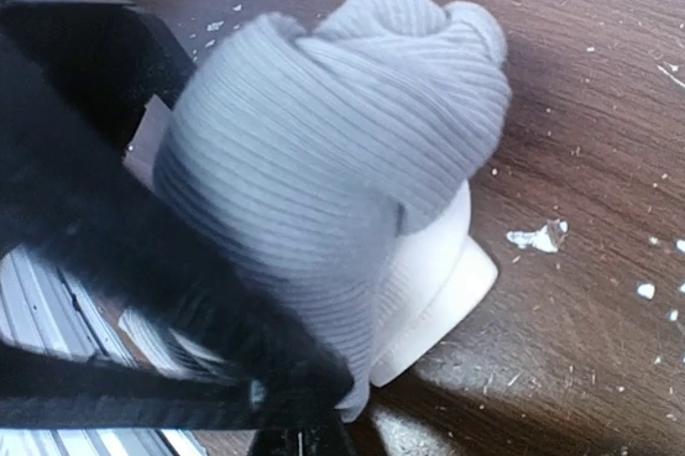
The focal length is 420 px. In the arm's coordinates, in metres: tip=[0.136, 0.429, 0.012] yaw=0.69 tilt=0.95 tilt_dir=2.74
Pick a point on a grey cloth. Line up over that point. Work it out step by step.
Grey cloth: pixel (318, 146)
Spot straight below the gripper: (301, 394)
Offset right in the picture ≈ 0.029 m
Offset up in the picture ≈ 0.042 m
Picture right, in the arm's axes = (cos(yaw), sin(yaw)) = (cos(0.69), sin(0.69)) = (0.771, 0.637)
Picture up, in the arm's axes = (-sin(yaw), cos(yaw)) = (-0.637, 0.771)
Move = offset right · picture right + offset up · picture up = 0.029 · (0.771, 0.637) + 0.042 · (-0.637, 0.771) = (-0.004, 0.051) m
Goal = tip + move = (0.136, 0.429) + (-0.004, 0.051) = (0.132, 0.480) m
Distance to move = √((-0.004)² + 0.051²) = 0.051 m
Lined up already (within 0.02 m)? 0.051 ≥ 0.02, so no
